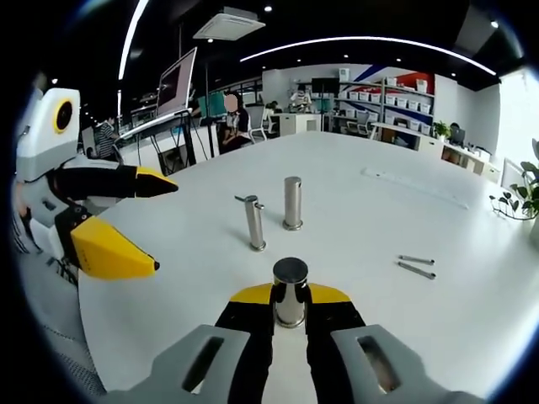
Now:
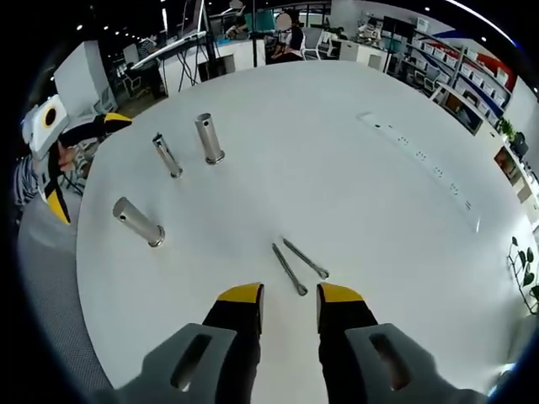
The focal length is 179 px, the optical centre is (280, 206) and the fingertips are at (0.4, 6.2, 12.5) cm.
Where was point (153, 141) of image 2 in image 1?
[247, 203]
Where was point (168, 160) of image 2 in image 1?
[257, 229]
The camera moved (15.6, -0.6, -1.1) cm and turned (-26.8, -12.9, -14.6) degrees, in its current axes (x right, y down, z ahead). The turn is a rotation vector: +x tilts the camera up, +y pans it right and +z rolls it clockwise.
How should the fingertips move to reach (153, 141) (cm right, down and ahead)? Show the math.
In image 1: (247, 203)
Lens distortion: too large to triangulate
Depth ≈ 15.2 cm
Right of the camera ≈ -14.0 cm
Down from the camera ≈ -7.1 cm
Offset = (right, down, depth) - fingertips = (-14.0, -7.1, 15.2) - (0.4, 6.2, 12.5) = (-14.4, -13.3, 2.7) cm
Between the fingers? no
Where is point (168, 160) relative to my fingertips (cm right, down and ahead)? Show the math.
In image 1: (257, 229)
Lens distortion: too large to triangulate
Depth ≈ 17.9 cm
Right of the camera ≈ -13.4 cm
Down from the camera ≈ -5.5 cm
Offset = (right, down, depth) - fingertips = (-13.4, -5.5, 17.9) - (0.4, 6.2, 12.5) = (-13.8, -11.7, 5.4) cm
Between the fingers? no
